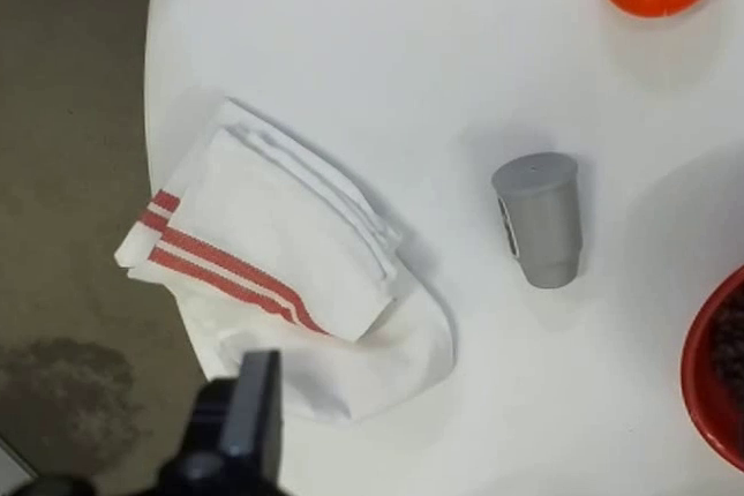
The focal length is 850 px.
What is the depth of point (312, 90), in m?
0.497
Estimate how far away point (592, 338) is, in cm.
53.2
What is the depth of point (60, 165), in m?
1.480
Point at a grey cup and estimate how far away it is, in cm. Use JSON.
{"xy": [542, 219], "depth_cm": 45.2}
